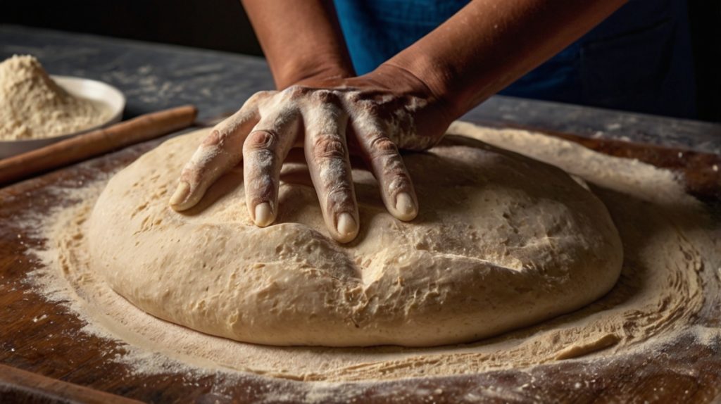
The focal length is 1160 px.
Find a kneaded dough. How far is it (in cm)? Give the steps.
Position in the image: (377, 277)
Edges: (91, 252), (622, 252)
Apparent span = 622 - 91 = 531 px
Real span ~ 36.0 cm
Distance = focal length * real span / apparent span = 1160 * 36.0 / 531 = 78.6 cm
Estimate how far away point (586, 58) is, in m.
1.142
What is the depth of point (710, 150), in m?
1.094
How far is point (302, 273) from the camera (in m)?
0.761
